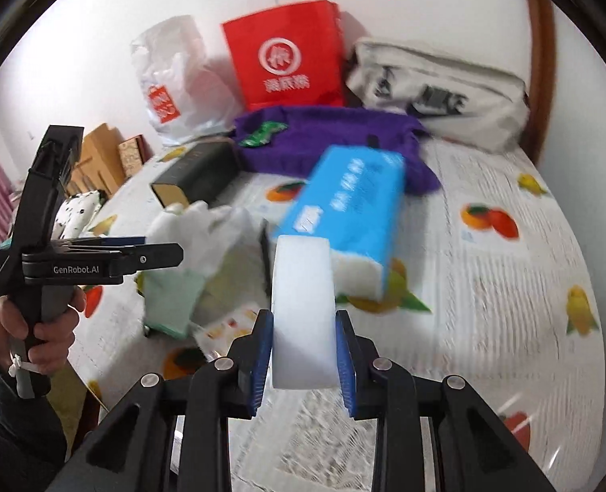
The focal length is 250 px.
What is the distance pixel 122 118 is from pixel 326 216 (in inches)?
41.02

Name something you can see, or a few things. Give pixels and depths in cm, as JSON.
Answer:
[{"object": "tabletop", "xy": [478, 302], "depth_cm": 17.5}, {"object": "tissue pack", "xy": [346, 205], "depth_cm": 19.4}]

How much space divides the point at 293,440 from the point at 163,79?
0.638 metres

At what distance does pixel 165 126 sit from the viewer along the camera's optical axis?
0.494m

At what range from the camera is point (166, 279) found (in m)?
0.199

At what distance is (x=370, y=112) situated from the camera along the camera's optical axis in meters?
0.409

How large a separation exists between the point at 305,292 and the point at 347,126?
412 mm

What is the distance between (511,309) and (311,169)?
0.290 metres

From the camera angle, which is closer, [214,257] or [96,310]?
[214,257]

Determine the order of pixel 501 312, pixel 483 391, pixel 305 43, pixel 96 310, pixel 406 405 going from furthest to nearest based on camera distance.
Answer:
pixel 305 43 → pixel 96 310 → pixel 501 312 → pixel 483 391 → pixel 406 405

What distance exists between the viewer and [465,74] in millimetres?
286

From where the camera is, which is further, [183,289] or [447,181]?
[447,181]

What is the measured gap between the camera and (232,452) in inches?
5.06

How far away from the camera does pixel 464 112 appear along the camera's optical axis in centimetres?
31.8

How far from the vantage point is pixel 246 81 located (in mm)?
458

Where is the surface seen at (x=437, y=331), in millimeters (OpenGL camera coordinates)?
(108, -67, -169)

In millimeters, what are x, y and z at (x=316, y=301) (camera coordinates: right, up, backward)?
(6, -26, -116)

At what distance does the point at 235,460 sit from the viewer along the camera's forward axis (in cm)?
12.3
